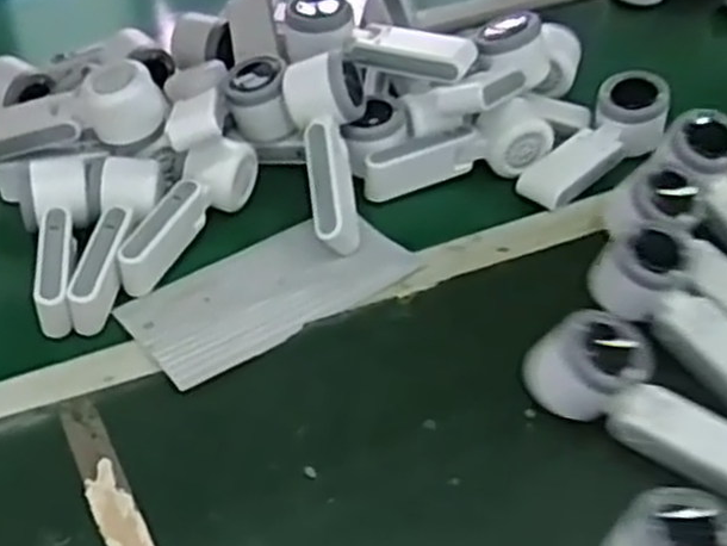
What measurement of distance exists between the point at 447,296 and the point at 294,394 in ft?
0.497

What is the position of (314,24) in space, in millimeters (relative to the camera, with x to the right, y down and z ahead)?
(-44, -210, 803)

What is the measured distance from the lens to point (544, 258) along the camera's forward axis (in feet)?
2.427

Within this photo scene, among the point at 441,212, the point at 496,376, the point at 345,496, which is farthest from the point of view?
the point at 441,212

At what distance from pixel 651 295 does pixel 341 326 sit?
222mm

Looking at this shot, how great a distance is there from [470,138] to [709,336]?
0.848ft

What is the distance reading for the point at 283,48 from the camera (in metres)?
0.841

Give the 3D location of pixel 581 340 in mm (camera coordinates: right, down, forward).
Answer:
(139, 45, 608)

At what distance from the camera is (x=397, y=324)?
67.7 cm

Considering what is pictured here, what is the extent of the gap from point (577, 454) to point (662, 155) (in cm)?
28.4

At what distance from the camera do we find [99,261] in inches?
26.05

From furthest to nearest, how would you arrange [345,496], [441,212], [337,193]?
[441,212] → [337,193] → [345,496]

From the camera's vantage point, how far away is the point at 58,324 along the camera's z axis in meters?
0.651

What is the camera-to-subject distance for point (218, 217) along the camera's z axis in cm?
76.4

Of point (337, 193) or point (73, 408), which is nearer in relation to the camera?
point (73, 408)

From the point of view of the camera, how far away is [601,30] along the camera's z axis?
111.4 centimetres

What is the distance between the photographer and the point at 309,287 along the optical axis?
702mm

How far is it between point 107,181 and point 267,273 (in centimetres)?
14.6

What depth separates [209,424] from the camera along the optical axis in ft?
1.968

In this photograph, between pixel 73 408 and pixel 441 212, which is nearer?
pixel 73 408

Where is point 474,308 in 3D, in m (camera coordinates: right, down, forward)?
(0.082, 0.028, 0.700)

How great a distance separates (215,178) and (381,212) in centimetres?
15.6
